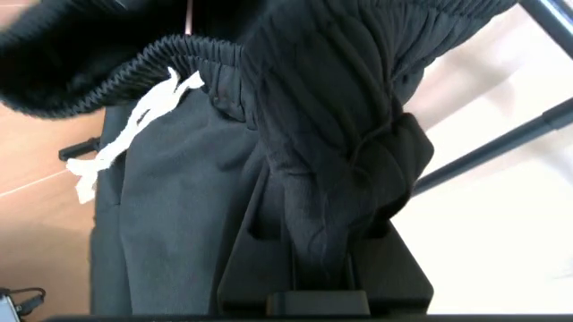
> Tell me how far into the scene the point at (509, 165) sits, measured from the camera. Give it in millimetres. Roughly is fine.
543mm
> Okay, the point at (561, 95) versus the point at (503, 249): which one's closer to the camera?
the point at (561, 95)
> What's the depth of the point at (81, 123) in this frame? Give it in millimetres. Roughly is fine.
1214mm
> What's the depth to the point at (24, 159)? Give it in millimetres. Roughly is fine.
1033mm
